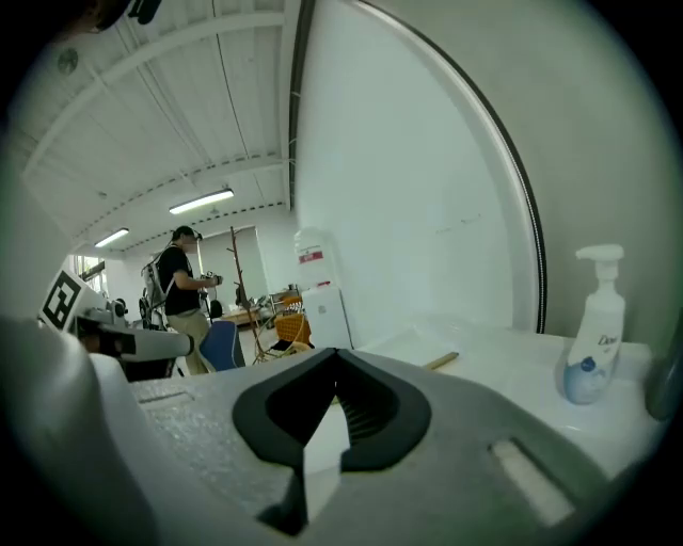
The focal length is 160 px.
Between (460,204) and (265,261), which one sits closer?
(460,204)

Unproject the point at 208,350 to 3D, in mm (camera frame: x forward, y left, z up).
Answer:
(846, 879, -535)

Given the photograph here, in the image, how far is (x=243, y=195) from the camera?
2.880m

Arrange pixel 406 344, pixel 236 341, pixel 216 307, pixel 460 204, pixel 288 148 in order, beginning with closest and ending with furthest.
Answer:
pixel 460 204
pixel 406 344
pixel 236 341
pixel 288 148
pixel 216 307

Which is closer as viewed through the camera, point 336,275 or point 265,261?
point 336,275

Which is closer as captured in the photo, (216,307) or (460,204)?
(460,204)

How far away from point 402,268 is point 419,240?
11.5 cm

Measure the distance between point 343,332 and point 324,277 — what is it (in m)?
0.449

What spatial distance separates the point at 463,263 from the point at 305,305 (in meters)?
1.049

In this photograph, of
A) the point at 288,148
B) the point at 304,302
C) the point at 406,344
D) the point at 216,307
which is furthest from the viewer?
the point at 216,307

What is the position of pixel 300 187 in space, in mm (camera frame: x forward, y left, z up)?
(2071, 536, 1180)

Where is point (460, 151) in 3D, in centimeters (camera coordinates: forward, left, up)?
(20.3, -21.4, 21.0)

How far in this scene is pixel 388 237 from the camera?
49.5 cm

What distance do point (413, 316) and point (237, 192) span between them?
3.587 meters

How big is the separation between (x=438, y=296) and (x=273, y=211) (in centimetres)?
412.2

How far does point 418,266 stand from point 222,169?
9.364 ft

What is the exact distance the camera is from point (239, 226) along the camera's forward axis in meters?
3.554

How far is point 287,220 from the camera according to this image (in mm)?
3785

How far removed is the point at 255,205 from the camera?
3.456 meters

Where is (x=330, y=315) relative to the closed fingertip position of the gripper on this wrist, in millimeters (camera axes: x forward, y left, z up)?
(1081, 57, -278)

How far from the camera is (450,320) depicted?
318 mm

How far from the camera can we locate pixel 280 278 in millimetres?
3822

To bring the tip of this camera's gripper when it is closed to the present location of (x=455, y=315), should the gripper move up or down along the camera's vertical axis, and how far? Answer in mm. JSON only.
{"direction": "down", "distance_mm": 45}

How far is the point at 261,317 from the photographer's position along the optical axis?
3.663 meters

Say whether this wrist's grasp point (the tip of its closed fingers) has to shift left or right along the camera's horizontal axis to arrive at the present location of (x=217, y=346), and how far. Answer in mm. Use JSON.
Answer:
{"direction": "left", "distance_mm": 775}

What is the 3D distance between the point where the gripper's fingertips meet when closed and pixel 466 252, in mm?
302

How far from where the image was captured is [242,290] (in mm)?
1643
